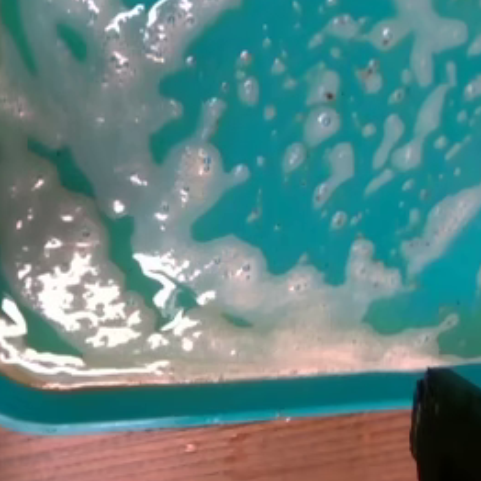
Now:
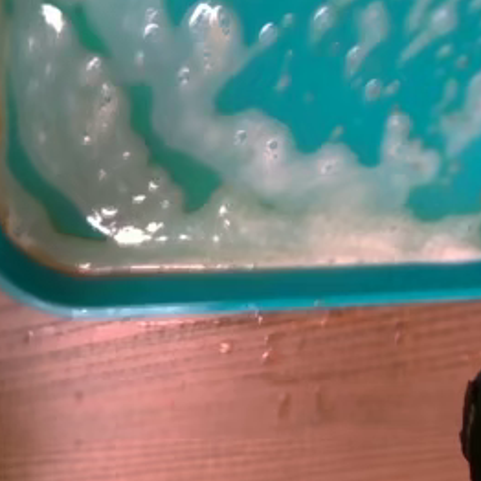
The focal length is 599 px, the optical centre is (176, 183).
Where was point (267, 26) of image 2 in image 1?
[240, 167]
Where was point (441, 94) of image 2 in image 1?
[403, 222]
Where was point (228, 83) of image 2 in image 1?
[205, 214]
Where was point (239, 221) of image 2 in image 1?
[210, 337]
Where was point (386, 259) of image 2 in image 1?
[347, 369]
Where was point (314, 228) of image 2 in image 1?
[281, 342]
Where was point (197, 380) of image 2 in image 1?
[162, 479]
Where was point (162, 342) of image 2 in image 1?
[129, 445]
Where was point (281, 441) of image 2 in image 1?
out of view
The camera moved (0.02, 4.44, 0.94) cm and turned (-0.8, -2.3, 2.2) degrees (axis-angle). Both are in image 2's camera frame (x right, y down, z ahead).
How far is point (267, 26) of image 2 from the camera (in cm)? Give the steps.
In image 1: (240, 167)
Lens distortion: small
With the camera's turn undone = (240, 167) rotated by (0.8, 2.3, -2.2) degrees = (264, 156)
Shift in y = 156 - 26 = 130 px
Pixels from centre = 156 - 183 = -27 px
Depth = (focal length × move down - pixels from centre × move ahead) / shift = (599 × 4.44 - (-27) × 0.94) / 130 = (2659.56 - (-25.38)) / 130 = 2684.94 / 130 = 20.7 cm
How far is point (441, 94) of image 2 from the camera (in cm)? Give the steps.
In image 1: (403, 222)
Lens distortion: small
With the camera's turn undone = (403, 222) rotated by (0.8, 2.3, -2.2) degrees = (432, 205)
Shift in y = 205 - 94 = 111 px
Pixels from centre = 205 - 183 = 22 px
Depth = (focal length × move down - pixels from centre × move ahead) / shift = (599 × 4.44 - 22 × 0.94) / 111 = (2659.56 - 20.68) / 111 = 2638.88 / 111 = 23.8 cm
